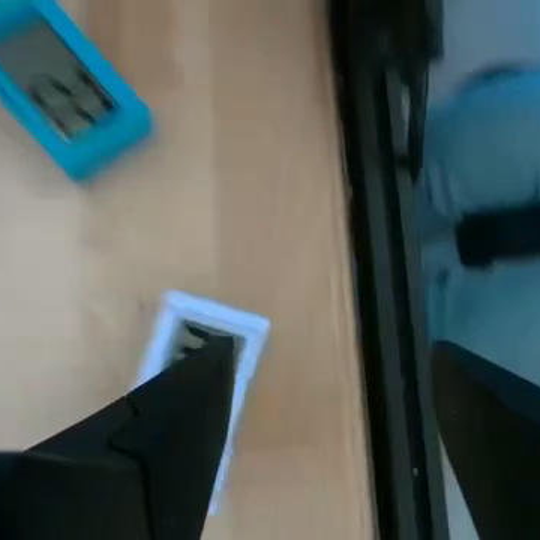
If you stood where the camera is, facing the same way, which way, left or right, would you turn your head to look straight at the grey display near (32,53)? Left
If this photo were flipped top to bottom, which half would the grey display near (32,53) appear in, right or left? Left
